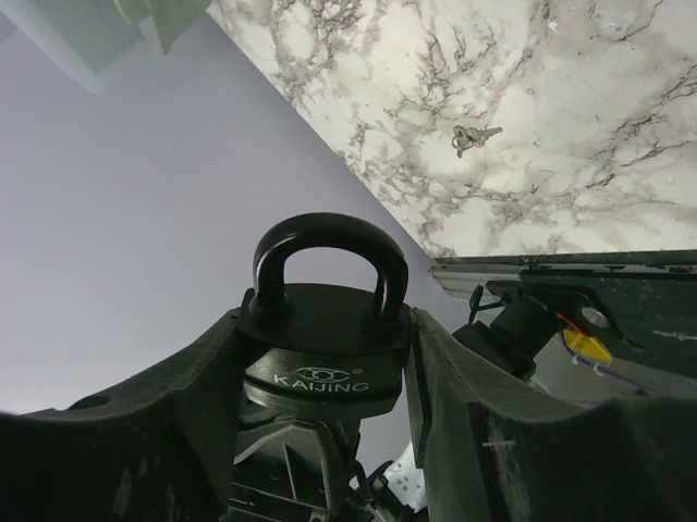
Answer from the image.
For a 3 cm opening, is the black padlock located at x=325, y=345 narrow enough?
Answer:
No.
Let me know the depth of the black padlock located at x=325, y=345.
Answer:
Its depth is about 12.3 cm.
